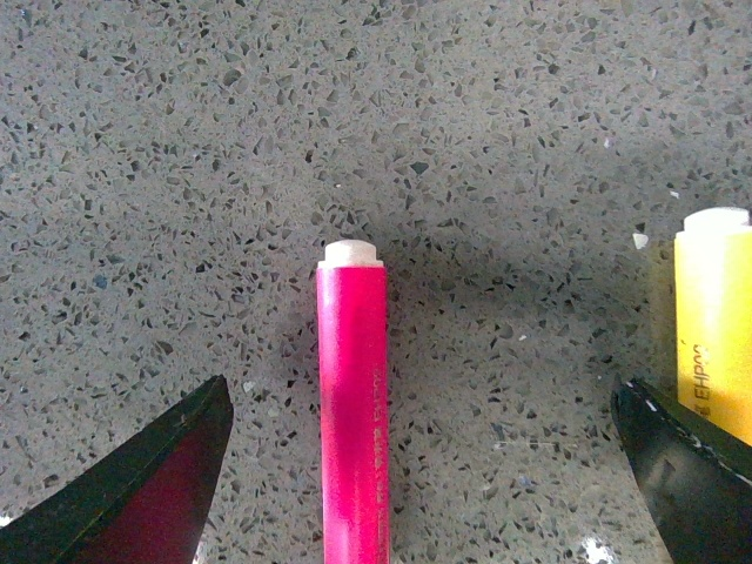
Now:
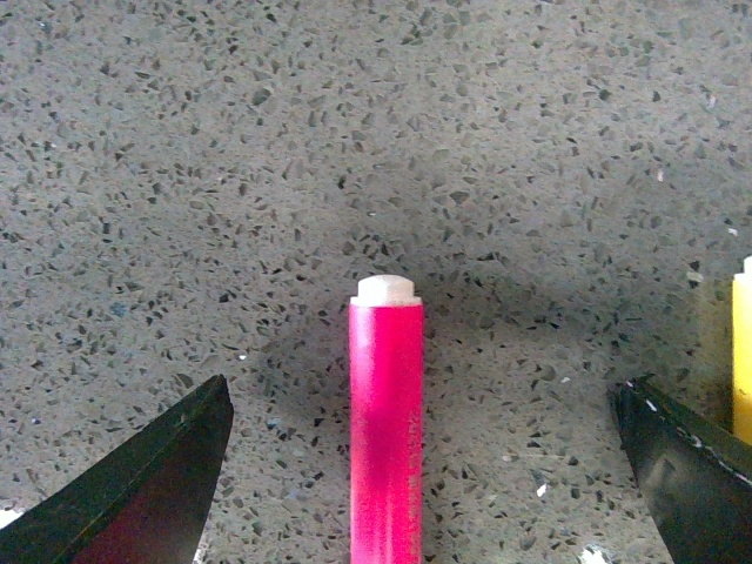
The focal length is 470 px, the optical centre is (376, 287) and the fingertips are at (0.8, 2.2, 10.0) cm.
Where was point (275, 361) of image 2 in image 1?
[249, 326]
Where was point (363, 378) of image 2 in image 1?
[329, 338]
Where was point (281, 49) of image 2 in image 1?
[250, 32]
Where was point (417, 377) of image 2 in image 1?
[379, 335]
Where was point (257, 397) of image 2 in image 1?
[233, 361]
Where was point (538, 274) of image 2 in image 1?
[495, 238]
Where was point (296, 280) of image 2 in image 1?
[268, 249]
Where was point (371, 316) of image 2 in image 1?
[335, 277]
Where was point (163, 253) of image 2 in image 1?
[142, 227]
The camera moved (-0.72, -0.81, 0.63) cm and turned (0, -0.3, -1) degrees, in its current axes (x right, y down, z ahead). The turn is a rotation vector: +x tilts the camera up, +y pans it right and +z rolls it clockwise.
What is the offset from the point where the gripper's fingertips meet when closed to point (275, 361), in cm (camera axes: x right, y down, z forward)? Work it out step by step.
In image 1: (249, 326)
Lens distortion: small
Corrected for the turn = (249, 326) rotated by (0, 0.3, 1) degrees = (251, 324)
Shift in y = 324 - 361 = -37 px
Pixels from centre = 324 - 287 = 37 px
Depth = (focal length * move down - pixels from centre * move ahead) / shift = (470 * (-0.81) - 37 * 0.63) / (-37) = (-380.7 - 23.31) / (-37) = -404.01 / (-37) = 10.9 cm
Right of the camera = (x - centre x) * depth / focal length = (275 - 376) * 10.9 / 470 = -2.3 cm
Down from the camera = (y - centre y) * depth / focal length = (361 - 287) * 10.9 / 470 = 1.7 cm
From the fingertips = (right, down, depth) - fingertips = (-2.3, 1.7, 10.9) - (0.8, 2.2, 10.0) = (-3.1, -0.5, 0.9) cm
Between the fingers? maybe
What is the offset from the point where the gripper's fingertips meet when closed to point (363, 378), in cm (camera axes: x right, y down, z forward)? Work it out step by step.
In image 1: (329, 338)
Lens distortion: small
Corrected for the turn = (329, 338) rotated by (0, 0.3, 1) degrees = (331, 337)
Shift in y = 337 - 378 = -41 px
Pixels from centre = 337 - 287 = 50 px
Depth = (focal length * move down - pixels from centre * move ahead) / shift = (470 * (-0.81) - 50 * 0.63) / (-41) = (-380.7 - 31.5) / (-41) = -412.2 / (-41) = 10.1 cm
Right of the camera = (x - centre x) * depth / focal length = (363 - 376) * 10.1 / 470 = -0.3 cm
Down from the camera = (y - centre y) * depth / focal length = (378 - 287) * 10.1 / 470 = 2.0 cm
From the fingertips = (right, down, depth) - fingertips = (-0.3, 2.0, 10.1) - (0.8, 2.2, 10.0) = (-1.1, -0.2, 0.1) cm
Between the fingers? yes
